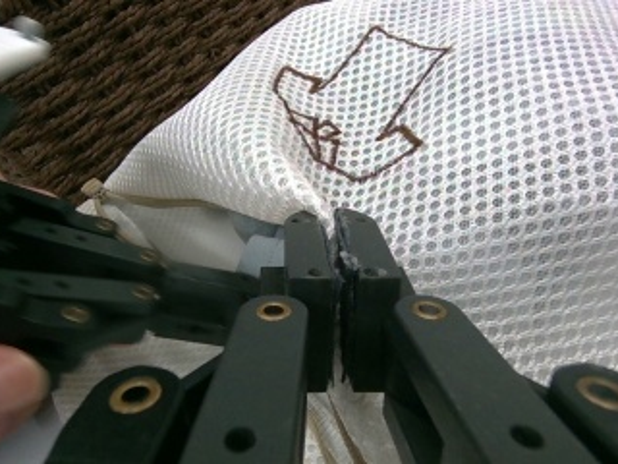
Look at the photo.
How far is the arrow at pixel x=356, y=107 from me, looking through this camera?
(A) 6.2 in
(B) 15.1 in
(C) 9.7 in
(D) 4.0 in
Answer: (A)
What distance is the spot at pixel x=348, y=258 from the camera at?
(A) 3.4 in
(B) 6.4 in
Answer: (A)
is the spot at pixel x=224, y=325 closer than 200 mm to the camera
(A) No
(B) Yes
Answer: (B)
